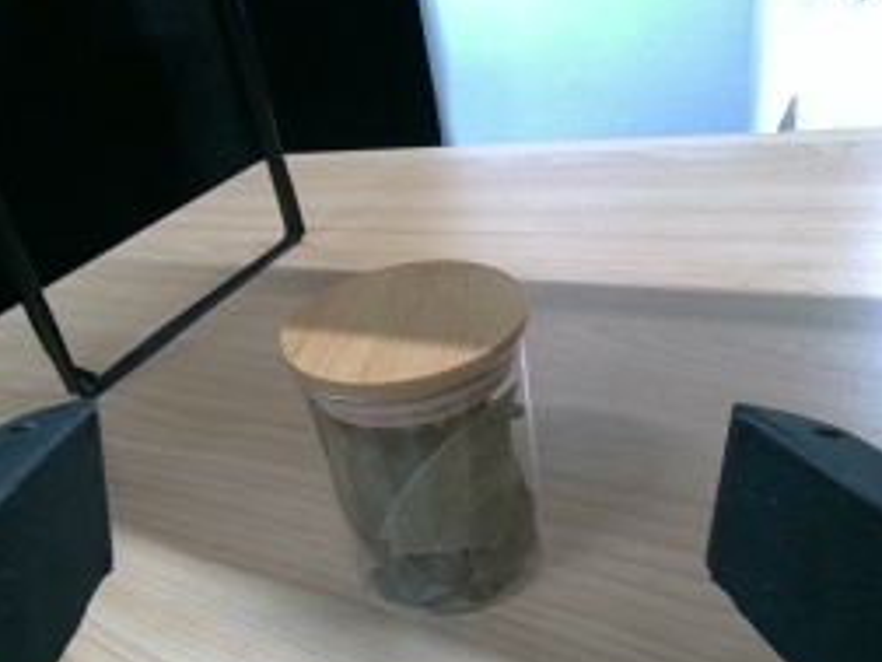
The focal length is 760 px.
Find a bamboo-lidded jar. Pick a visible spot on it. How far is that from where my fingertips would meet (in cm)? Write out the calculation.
Where the fingertips would meet: at (400, 442), depth ≈ 11.2 cm
Bamboo-lidded jar: at (400, 345), depth ≈ 19.3 cm
Forward = object depth - fingertip depth = 19.3 - 11.2 = 8.1 cm
Right of the fingertips ≈ 0.6 cm
Down from the fingertips ≈ -2.0 cm
Distance = √(forward² + right² + down²) = √(8.1² + 0.6² + (-2.0)²) = 8.4 cm
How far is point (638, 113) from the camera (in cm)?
170.5
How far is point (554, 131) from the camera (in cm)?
181.3
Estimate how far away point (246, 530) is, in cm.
28.0
